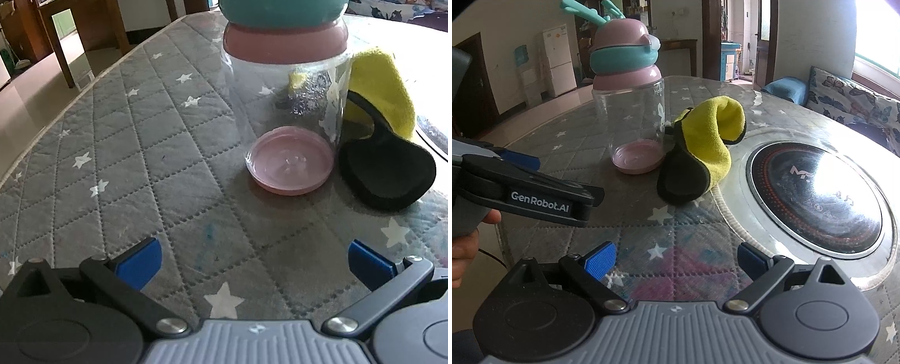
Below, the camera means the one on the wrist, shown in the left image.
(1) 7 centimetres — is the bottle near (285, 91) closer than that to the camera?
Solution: No
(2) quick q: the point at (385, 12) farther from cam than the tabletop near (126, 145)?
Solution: Yes
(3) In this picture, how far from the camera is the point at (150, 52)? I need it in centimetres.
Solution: 53.2 centimetres
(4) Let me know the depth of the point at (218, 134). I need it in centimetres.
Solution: 31.4 centimetres
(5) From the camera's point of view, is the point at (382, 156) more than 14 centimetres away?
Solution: Yes
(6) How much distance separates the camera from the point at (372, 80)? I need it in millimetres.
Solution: 218 millimetres
